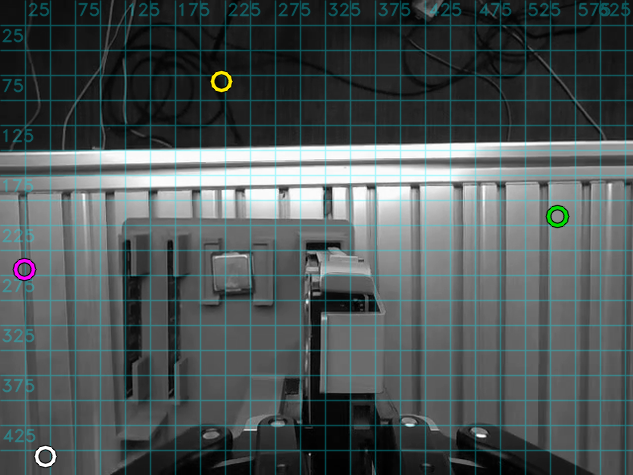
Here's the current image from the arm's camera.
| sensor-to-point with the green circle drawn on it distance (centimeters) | 36 |
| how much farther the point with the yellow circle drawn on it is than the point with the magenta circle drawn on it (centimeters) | 82 |
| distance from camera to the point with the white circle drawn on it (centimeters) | 37 |
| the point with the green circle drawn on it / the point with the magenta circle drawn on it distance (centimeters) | 50 |
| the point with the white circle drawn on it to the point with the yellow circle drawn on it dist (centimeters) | 106 |
